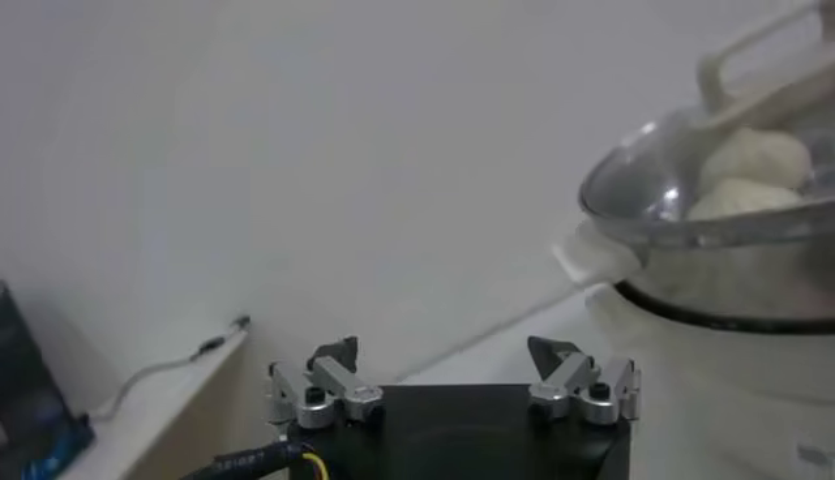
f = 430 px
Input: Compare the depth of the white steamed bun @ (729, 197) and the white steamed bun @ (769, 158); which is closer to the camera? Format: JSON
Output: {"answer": "white steamed bun @ (729, 197)"}
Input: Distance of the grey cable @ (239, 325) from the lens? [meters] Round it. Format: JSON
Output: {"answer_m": 0.68}
